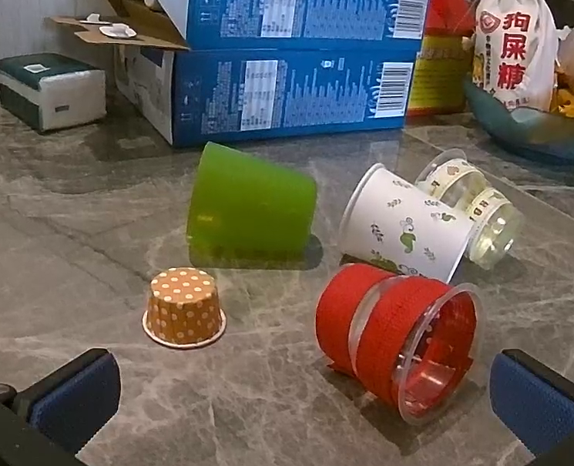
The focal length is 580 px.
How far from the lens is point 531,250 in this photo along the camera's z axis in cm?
44.2

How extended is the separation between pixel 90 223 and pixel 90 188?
6.3cm

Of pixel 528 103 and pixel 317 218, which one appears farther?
pixel 528 103

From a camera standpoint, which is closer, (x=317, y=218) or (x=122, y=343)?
(x=122, y=343)

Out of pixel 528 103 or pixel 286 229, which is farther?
pixel 528 103

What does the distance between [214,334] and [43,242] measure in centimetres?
15.8

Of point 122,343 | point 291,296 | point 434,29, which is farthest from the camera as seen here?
point 434,29

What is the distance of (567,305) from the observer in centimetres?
37.6

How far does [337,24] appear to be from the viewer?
576 millimetres

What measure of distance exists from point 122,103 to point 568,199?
1.723 ft

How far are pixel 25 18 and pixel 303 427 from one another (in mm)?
610

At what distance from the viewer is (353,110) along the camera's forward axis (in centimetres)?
64.2

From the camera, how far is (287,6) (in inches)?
21.13

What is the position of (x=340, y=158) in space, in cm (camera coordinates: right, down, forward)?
(5.4, -7.6, 58.1)

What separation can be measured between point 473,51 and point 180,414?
2.082 ft

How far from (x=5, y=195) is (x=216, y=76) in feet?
0.75

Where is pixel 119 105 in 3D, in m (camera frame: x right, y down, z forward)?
(-0.204, -0.155, 0.669)

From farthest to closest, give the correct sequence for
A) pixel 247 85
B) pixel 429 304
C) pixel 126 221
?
pixel 247 85 → pixel 126 221 → pixel 429 304

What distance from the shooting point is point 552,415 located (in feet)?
0.34

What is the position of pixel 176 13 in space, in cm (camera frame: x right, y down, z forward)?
(-10.0, -19.6, 48.5)

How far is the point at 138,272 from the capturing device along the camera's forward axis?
36.6 cm

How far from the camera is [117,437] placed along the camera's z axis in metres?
0.24

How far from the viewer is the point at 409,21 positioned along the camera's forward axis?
24.59 inches
